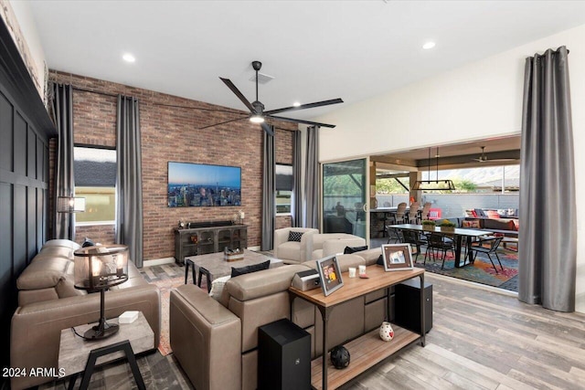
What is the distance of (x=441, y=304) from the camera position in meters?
3.53

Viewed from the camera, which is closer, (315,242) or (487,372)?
(487,372)

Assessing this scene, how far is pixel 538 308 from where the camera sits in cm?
342

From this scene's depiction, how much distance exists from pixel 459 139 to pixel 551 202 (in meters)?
1.44

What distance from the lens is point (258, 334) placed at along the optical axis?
1.89 m

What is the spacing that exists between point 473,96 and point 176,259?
5786 mm

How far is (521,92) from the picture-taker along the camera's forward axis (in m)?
3.69

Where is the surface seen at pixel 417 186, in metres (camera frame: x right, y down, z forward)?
(4.49, -0.30, 9.95)

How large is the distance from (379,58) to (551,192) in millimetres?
2795

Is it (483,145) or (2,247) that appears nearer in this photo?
(2,247)

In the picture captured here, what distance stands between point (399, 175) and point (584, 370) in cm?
1055

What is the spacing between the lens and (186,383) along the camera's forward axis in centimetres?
206

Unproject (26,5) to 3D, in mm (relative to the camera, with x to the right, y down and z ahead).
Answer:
(-2649, -1881, 2746)

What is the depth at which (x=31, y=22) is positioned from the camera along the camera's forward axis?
2.99 m

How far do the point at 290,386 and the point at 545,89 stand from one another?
14.3ft

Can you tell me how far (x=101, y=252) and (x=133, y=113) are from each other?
3989 millimetres

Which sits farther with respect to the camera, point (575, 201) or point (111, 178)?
point (111, 178)

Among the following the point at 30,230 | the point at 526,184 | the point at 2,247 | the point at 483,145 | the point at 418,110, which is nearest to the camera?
the point at 2,247

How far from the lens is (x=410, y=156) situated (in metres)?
9.48

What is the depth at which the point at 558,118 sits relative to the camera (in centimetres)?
335

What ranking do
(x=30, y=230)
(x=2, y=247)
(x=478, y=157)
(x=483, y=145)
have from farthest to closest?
(x=478, y=157) → (x=483, y=145) → (x=30, y=230) → (x=2, y=247)

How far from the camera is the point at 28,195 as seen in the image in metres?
2.89

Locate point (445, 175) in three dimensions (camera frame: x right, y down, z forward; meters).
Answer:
(6.36, -0.80, 11.47)
